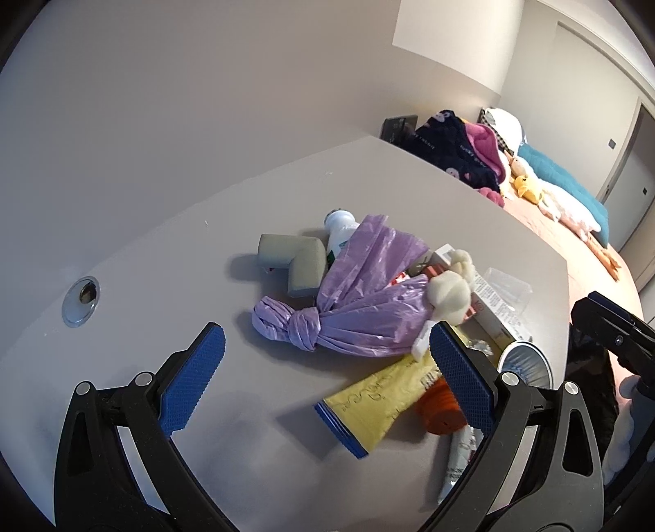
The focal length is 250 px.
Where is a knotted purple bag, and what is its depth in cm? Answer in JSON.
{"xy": [364, 316], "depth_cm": 17.3}
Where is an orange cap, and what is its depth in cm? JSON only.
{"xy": [437, 407], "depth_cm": 13.6}
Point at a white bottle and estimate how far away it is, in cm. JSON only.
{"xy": [339, 222], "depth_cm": 24.5}
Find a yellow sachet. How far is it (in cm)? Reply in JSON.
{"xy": [369, 405], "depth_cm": 14.0}
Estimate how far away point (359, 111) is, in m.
0.42
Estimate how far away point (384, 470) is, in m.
0.13
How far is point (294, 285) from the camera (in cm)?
19.3
